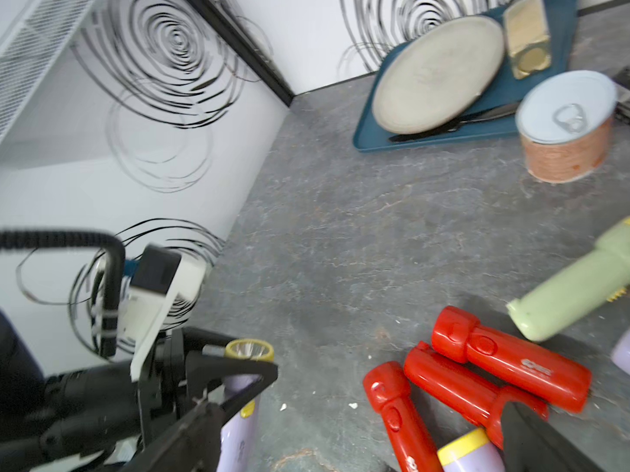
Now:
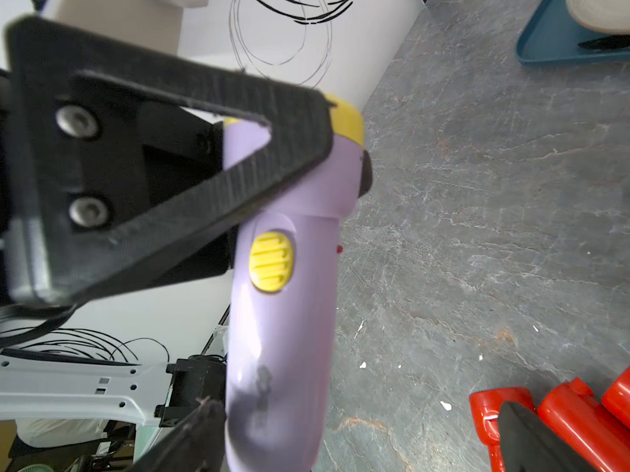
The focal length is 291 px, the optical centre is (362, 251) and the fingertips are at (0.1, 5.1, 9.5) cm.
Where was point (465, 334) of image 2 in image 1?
[357, 344]
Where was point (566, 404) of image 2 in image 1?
[417, 359]
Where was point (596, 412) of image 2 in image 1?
[433, 357]
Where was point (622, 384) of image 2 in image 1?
[436, 331]
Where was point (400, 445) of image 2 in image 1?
[325, 458]
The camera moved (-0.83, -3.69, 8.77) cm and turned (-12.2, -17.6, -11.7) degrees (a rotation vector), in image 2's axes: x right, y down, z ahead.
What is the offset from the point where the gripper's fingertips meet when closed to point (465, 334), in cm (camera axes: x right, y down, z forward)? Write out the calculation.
In image 1: (357, 344)
Lens distortion: small
With the camera's turn undone = (357, 344) rotated by (12.2, 17.6, 11.7) degrees = (434, 287)
Parallax in y = 287 - 334 = -47 px
Pixels from centre = 287 - 251 = 36 px
Depth = (focal length × move down - pixels from centre × move ahead) / parallax = (291 × (-3.69) - 36 × 8.77) / (-47) = (-1073.79 - 315.72) / (-47) = -1389.51 / (-47) = 29.6 cm
Right of the camera ≈ 10.5 cm
Down from the camera ≈ 7.9 cm
Offset = (right, down, depth) - fingertips = (10.5, 7.9, 29.6) - (0.1, 5.1, 9.5) = (10.4, 2.8, 20.1) cm
Between the fingers? no
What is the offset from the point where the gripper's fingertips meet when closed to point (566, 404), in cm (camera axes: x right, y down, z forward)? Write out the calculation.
In image 1: (417, 359)
Lens distortion: small
With the camera's turn undone = (417, 359) rotated by (12.2, 17.6, 11.7) degrees = (493, 318)
Parallax in y = 318 - 404 = -86 px
Pixels from centre = 318 - 251 = 67 px
Depth = (focal length × move down - pixels from centre × move ahead) / parallax = (291 × (-3.69) - 67 × 8.77) / (-86) = (-1073.79 - 587.59) / (-86) = -1661.38 / (-86) = 19.3 cm
Right of the camera ≈ 13.6 cm
Down from the camera ≈ 9.5 cm
Offset = (right, down, depth) - fingertips = (13.6, 9.5, 19.3) - (0.1, 5.1, 9.5) = (13.5, 4.4, 9.8) cm
Between the fingers? no
